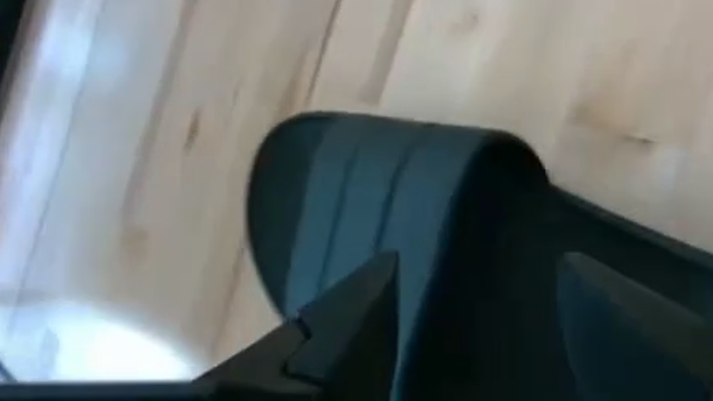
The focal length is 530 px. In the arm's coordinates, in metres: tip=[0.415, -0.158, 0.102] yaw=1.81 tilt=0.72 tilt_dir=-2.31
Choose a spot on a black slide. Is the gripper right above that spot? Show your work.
Black slide: pixel (370, 184)
Spot straight below the gripper: (571, 286)
Offset right in the image: about -0.052 m
Offset up in the image: about 0.031 m
Image right, in the arm's axes = (cos(yaw), sin(yaw)) = (cos(1.81), sin(1.81)) = (-0.237, 0.972)
Image up, in the arm's axes = (-sin(yaw), cos(yaw)) = (-0.972, -0.237)
Move = offset right * image right + offset up * image up = -0.052 * (-0.237, 0.972) + 0.031 * (-0.972, -0.237) = (-0.018, -0.058) m
Goal = tip + move = (0.415, -0.158) + (-0.018, -0.058) = (0.397, -0.216) m
Distance to move = sqrt((-0.018)^2 + (-0.058)^2) = 0.061 m
Lined up (within 0.02 m)? 0.061 >= 0.02, so no
